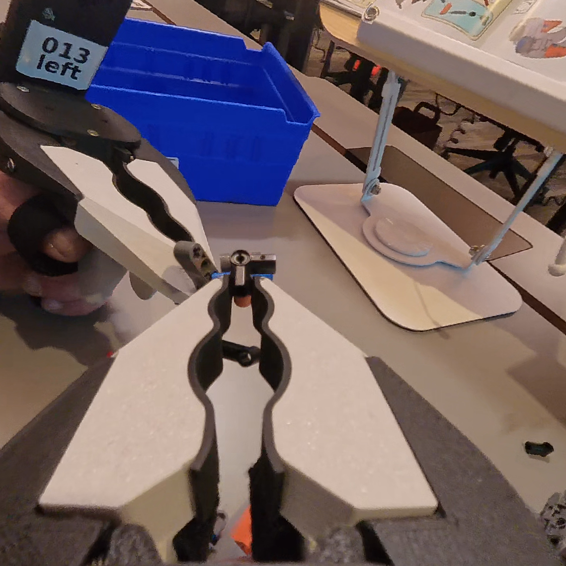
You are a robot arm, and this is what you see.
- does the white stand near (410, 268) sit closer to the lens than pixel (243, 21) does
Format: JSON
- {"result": true}
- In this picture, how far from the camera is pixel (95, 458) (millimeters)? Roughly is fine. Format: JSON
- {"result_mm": 65}
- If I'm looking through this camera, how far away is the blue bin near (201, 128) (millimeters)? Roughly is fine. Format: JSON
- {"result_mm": 361}
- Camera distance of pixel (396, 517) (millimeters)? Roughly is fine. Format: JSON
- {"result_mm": 62}
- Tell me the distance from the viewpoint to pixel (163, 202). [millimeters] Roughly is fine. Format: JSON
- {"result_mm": 192}
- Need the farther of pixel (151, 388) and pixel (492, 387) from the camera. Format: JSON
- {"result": "pixel (492, 387)"}
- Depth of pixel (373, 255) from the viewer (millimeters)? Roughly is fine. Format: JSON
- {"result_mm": 421}
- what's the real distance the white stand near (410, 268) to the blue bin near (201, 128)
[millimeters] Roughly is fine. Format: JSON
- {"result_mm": 238}
